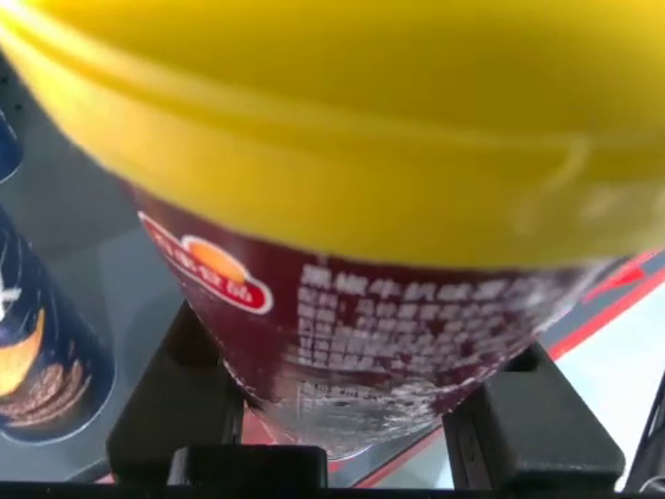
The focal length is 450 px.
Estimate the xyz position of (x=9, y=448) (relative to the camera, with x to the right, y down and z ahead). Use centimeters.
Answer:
(-16.5, 10.2, 21.5)

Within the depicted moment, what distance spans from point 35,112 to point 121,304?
211 millimetres

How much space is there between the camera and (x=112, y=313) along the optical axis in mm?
265

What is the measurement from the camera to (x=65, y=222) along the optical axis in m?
0.306

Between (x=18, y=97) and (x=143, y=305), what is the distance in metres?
0.222

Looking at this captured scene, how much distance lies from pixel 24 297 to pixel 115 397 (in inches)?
4.53

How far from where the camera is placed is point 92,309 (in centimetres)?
26.4

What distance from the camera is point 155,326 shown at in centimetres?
26.4

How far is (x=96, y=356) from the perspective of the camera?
0.209 meters

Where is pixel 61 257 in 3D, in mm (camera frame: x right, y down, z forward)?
(-179, 5, 285)

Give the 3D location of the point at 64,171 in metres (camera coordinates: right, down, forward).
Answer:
(-0.208, -0.061, 0.335)

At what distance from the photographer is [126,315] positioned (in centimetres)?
26.5

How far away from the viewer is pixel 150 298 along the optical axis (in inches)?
10.78

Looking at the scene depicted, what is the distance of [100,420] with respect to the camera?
229 mm

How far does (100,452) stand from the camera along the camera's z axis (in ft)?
0.723

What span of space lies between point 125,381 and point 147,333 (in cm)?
3.1
